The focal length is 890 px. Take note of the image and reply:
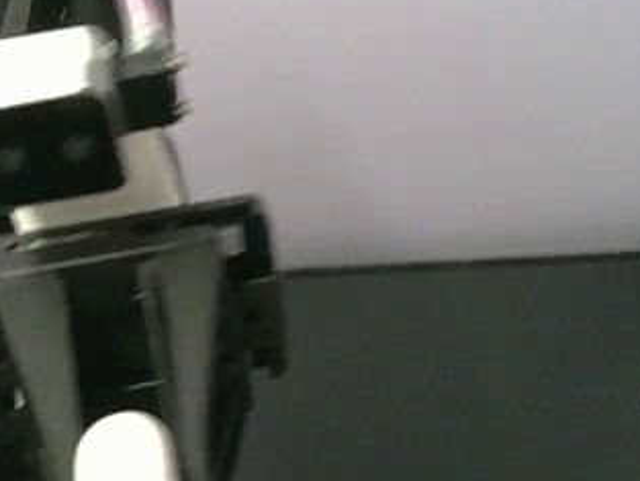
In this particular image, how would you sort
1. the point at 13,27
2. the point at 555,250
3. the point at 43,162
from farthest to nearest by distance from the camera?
the point at 555,250 → the point at 13,27 → the point at 43,162

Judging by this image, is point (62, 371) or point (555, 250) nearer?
point (62, 371)

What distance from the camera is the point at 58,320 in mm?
235

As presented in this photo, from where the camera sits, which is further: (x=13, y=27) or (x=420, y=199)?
(x=420, y=199)

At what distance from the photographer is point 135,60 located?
0.23m

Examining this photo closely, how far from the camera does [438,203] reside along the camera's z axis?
98.3 cm

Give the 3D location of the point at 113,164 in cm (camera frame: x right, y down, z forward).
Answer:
(-5.5, -2.0, 23.3)

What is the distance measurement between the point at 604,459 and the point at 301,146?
0.39m

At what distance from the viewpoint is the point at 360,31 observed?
2.732ft

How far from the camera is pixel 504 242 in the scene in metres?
1.04

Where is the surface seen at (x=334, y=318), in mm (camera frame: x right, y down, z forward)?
(10, 73, 842)

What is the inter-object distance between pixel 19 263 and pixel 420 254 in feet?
2.61

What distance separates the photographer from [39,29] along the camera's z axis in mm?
289

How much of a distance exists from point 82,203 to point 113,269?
0.03 m

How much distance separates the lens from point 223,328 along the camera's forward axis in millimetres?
255

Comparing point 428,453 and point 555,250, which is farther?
point 555,250

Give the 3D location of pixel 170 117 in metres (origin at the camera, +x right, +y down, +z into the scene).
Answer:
(-0.041, -0.034, 0.241)

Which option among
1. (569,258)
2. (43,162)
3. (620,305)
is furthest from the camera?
(569,258)

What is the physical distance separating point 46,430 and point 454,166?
77.3cm

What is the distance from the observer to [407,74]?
0.88m

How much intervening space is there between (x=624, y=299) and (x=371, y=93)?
32.4cm

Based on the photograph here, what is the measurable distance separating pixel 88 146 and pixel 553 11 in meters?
0.73

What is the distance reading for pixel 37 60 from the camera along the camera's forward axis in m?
0.21
